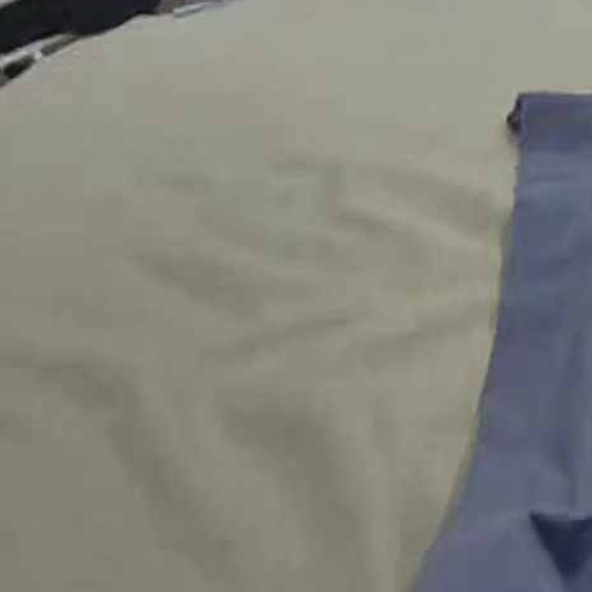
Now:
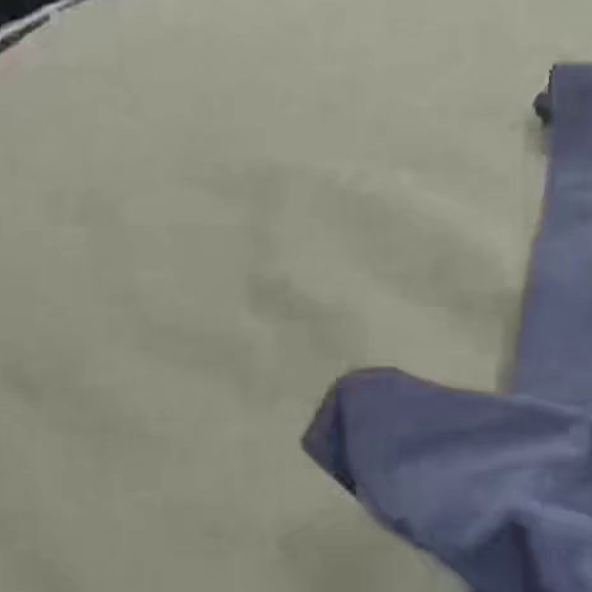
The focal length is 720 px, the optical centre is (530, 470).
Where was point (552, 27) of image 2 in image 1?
[515, 64]
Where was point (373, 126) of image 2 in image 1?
[398, 128]
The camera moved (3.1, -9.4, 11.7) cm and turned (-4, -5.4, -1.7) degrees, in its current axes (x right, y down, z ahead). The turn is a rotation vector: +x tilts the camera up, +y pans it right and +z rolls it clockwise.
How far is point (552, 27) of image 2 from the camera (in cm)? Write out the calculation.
Match in image 1: (515, 64)
Lens distortion: too large to triangulate
Estimated depth ≈ 34.4 cm
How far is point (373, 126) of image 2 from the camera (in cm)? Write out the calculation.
Match in image 1: (398, 128)
Lens distortion: too large to triangulate
Estimated depth ≈ 28.4 cm
